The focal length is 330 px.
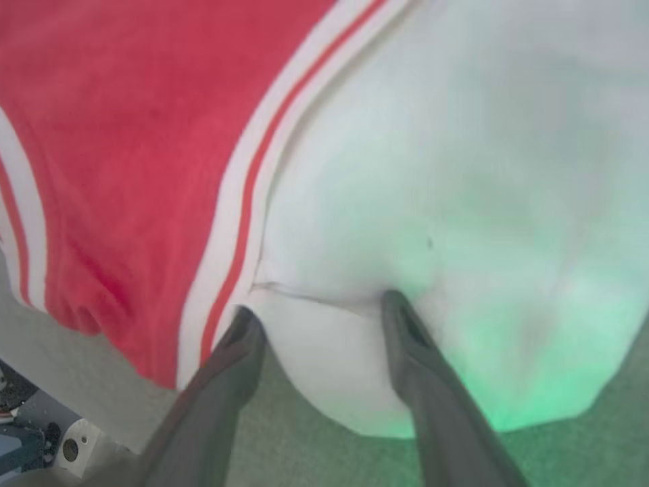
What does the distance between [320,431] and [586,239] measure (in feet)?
0.340

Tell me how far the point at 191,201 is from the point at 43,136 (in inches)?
3.05

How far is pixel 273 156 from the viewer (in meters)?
0.110

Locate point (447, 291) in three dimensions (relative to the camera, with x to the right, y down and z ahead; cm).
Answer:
(3.7, 1.4, 10.1)

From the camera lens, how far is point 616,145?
90 mm

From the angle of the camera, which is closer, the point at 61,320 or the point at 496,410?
the point at 496,410

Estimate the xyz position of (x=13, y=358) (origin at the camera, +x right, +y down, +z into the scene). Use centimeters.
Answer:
(-14.4, 5.3, 14.7)

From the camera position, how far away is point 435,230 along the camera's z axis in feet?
0.335

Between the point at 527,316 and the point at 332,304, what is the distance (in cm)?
5.7

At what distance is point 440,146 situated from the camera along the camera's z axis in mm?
101

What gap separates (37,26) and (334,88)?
0.136 metres

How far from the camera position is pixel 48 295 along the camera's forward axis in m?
0.135

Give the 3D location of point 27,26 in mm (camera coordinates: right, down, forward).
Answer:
(-128, -94, 135)

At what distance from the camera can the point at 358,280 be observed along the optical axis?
108 mm

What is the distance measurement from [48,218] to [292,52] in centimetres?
11.9

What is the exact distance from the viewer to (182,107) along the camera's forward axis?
0.120 metres

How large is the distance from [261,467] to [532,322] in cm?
10.7

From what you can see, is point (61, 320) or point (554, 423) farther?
point (61, 320)

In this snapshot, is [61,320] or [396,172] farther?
[61,320]

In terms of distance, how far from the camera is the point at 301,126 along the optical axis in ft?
0.353

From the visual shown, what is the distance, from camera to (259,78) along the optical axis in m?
0.110
